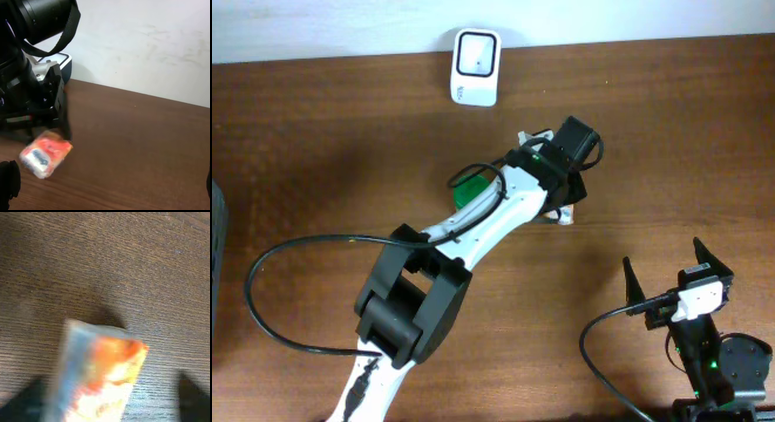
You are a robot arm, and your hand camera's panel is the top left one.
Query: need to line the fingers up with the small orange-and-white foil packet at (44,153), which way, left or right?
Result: Left.
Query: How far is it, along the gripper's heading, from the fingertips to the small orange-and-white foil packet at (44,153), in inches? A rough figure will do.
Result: About 7 in.
